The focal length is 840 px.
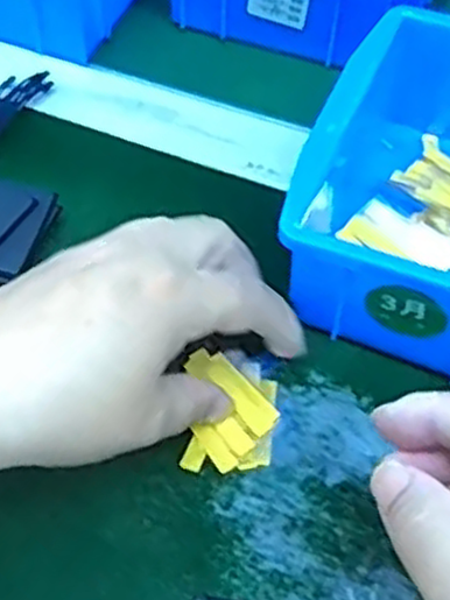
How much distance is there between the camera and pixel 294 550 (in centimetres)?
29.5

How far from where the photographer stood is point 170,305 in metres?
0.260

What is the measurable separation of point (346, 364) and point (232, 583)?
0.097 meters

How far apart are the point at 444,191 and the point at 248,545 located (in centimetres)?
17.6

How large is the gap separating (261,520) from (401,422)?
3.05 inches

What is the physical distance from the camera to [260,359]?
0.336 metres

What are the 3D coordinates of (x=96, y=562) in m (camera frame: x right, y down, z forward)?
(-0.044, 0.089, 0.285)

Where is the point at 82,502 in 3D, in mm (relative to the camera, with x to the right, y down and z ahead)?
(-51, 72, 295)

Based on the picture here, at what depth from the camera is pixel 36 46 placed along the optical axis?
1.420ft

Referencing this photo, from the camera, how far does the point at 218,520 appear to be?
299 mm

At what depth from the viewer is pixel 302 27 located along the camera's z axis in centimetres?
42.5

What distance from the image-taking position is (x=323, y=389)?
13.06 inches

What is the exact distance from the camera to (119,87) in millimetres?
429

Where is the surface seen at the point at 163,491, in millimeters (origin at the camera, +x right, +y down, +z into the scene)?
(-22, 69, 302)

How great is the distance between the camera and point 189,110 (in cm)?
42.3
